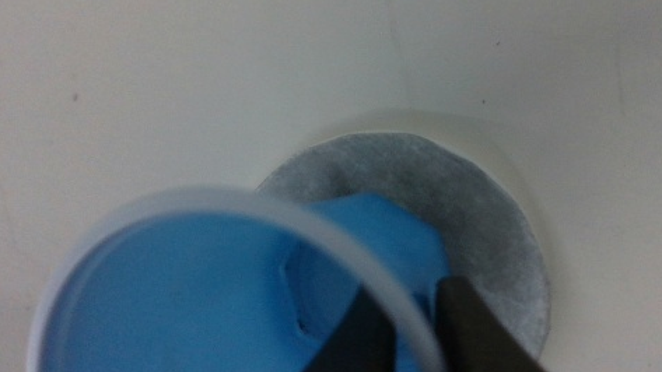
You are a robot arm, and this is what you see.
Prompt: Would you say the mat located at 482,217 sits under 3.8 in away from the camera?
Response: No.

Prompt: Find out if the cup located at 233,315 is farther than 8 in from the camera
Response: No.

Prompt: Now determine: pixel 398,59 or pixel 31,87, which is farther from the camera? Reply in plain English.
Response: It would be pixel 31,87.

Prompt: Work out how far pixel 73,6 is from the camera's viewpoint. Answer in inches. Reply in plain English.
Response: 7.7 in from the camera.

